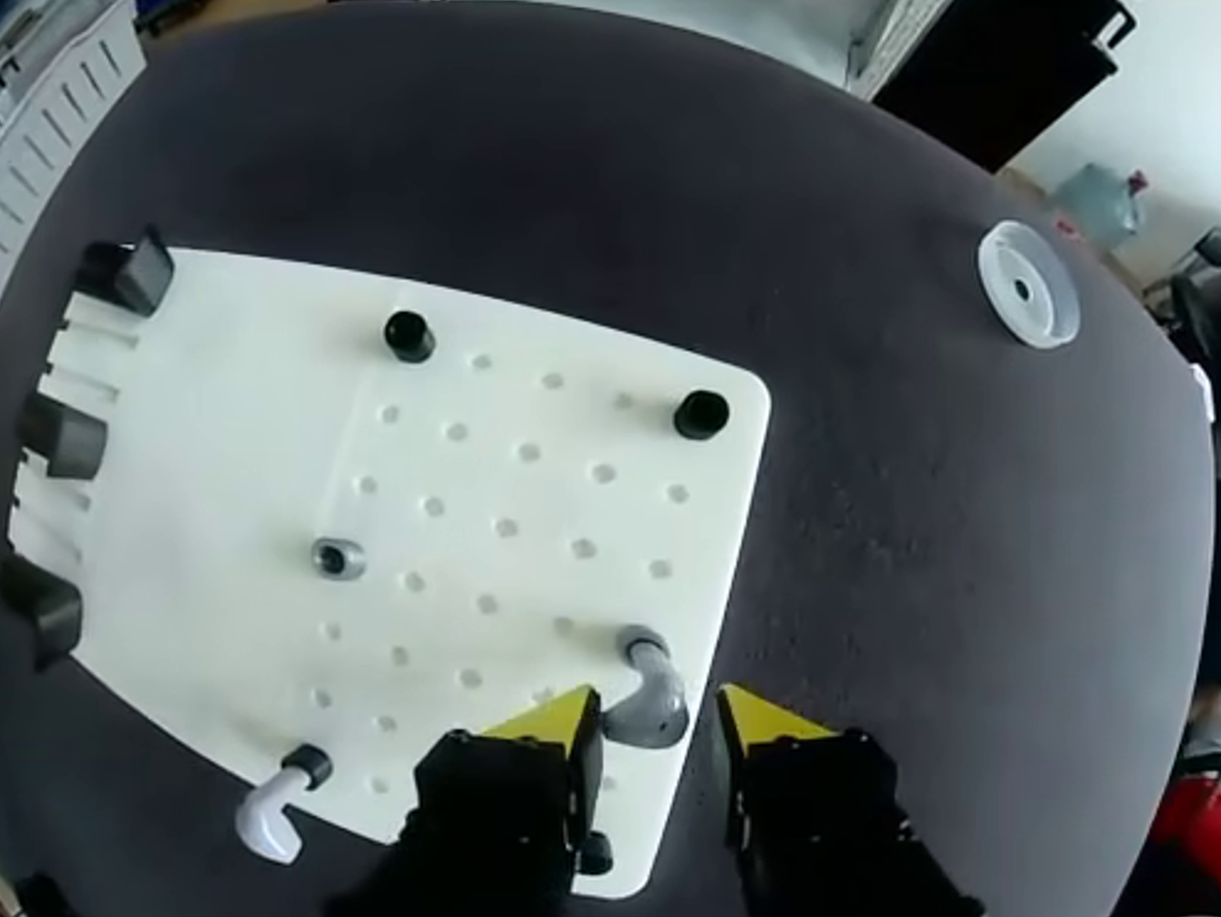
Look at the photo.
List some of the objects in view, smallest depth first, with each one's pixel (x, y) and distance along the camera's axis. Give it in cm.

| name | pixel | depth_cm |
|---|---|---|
| gray pipe elbow | [653, 715] | 9.6 |
| black cylindrical cap | [312, 760] | 10.2 |
| black cylindrical cap | [409, 334] | 11.6 |
| white perforated board | [362, 517] | 11.9 |
| black cylindrical cap | [703, 414] | 12.8 |
| white round lid | [1026, 283] | 18.8 |

